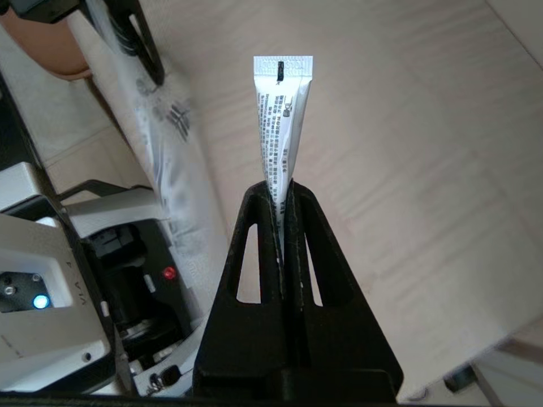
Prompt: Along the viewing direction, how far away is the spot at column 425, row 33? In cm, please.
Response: 35.3 cm or so.

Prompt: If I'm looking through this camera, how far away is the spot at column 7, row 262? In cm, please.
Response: Estimated at 34.7 cm.

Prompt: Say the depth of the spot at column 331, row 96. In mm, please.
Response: I'd estimate 338 mm.

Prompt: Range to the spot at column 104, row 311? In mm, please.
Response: Its depth is about 466 mm.

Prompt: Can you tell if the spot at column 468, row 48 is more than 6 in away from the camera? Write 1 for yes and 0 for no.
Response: 1

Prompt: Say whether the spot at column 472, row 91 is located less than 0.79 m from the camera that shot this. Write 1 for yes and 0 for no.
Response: 1

